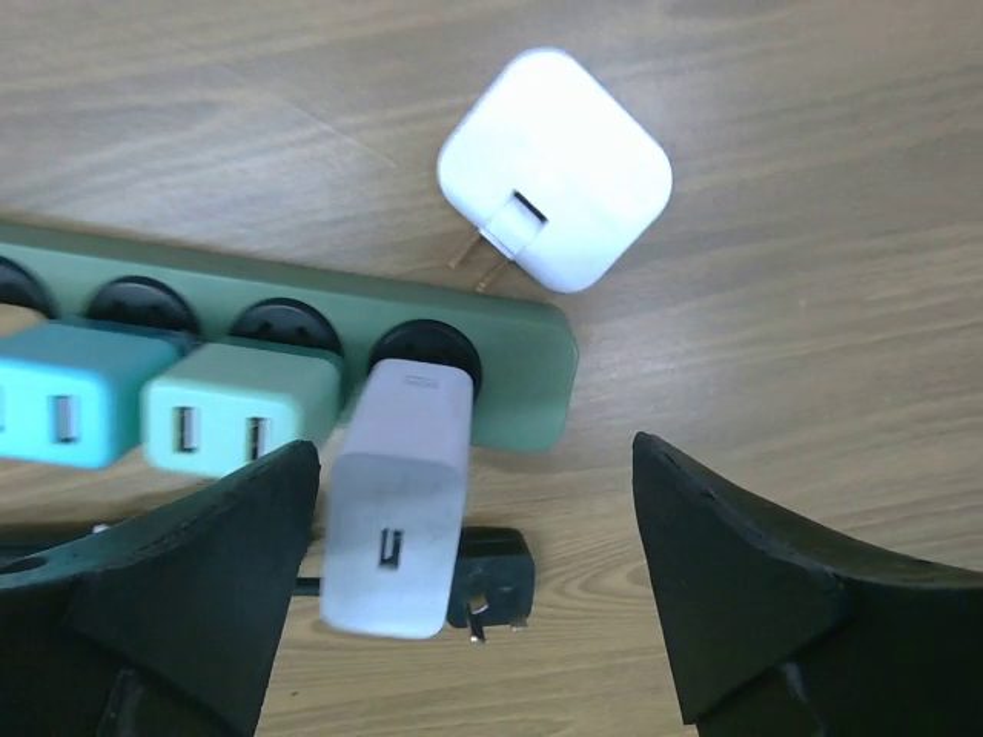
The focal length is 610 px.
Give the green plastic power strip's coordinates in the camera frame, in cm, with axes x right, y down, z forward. 1.0, -1.0, 19.4
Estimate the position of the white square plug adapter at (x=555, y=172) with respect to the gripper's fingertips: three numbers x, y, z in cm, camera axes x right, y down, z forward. 2.4, -8.2, 4.1
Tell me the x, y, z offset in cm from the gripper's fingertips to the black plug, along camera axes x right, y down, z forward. 0.5, 6.3, 8.3
